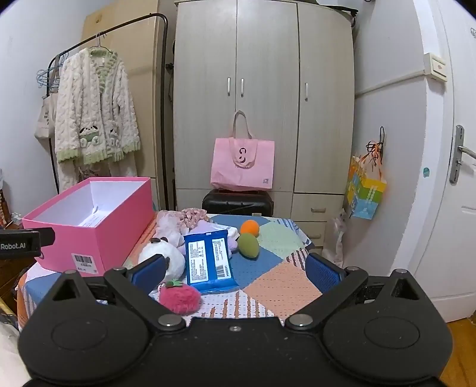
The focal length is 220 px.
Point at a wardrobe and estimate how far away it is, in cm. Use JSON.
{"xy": [278, 62], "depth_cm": 99.9}
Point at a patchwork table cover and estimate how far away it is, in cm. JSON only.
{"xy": [275, 285], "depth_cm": 34.7}
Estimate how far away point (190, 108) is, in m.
1.116
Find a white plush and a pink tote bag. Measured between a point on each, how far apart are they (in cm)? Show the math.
White plush: at (162, 247), depth ≈ 32.2 cm
Pink tote bag: at (243, 163), depth ≈ 110.2 cm
Difference across the image ≈ 32.1 cm
Depth difference = 110.2 - 32.2 = 78.0 cm
Straight-line distance = √(difference across the image² + depth difference²) = √(32.1² + 78.0²) = 84.3 cm
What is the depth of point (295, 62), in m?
0.992
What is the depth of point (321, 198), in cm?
127.9
